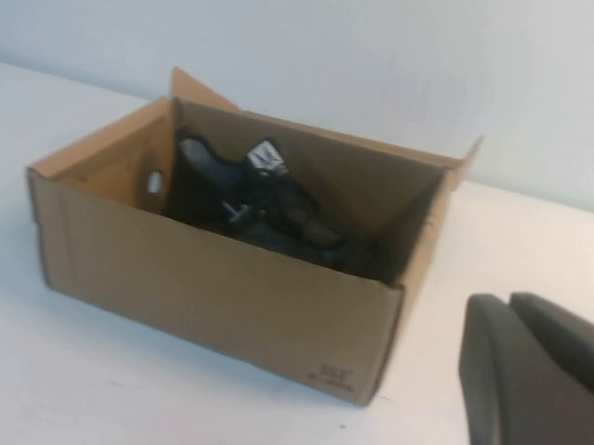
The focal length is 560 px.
In the comparison between the spot at pixel 239,75 and the spot at pixel 343,360, the closer to the camera is the spot at pixel 343,360.
Out of the spot at pixel 498,271 and the spot at pixel 534,221, closest to the camera is the spot at pixel 498,271.
The estimated distance from the spot at pixel 219,351 to the spot at pixel 348,59 is 18.8 inches.
The spot at pixel 219,351 lies at roughly 18.6 inches from the camera.
The spot at pixel 348,59 has a depth from the camera of 30.6 inches.
In camera coordinates, the spot at pixel 156,218 has a depth of 16.5 inches.
